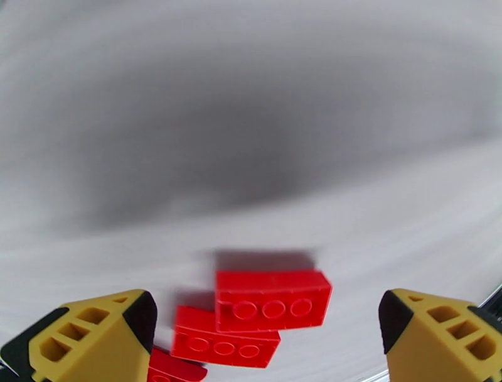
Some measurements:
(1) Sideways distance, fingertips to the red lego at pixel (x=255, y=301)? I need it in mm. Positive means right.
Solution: -4
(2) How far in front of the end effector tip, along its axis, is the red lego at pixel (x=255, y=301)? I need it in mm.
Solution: 27
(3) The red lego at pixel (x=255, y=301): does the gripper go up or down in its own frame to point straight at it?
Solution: down
